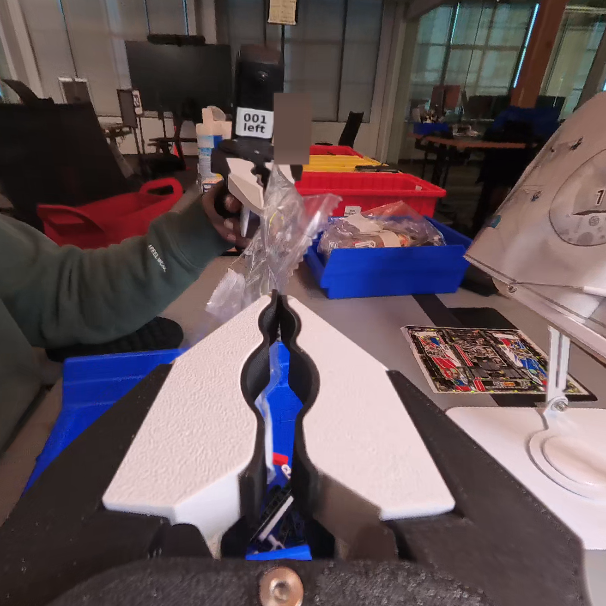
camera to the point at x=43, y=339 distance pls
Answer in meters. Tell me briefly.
Seen from the camera, the point at x=43, y=339 lies at a depth of 0.46 meters.
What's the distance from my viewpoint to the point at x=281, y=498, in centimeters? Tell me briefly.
The distance from the camera to the point at x=281, y=498 is 31 centimeters.
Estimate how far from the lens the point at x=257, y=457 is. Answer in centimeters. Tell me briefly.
The z-distance from the camera to the point at x=257, y=457 is 7 centimeters.
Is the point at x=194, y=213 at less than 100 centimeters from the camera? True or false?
true
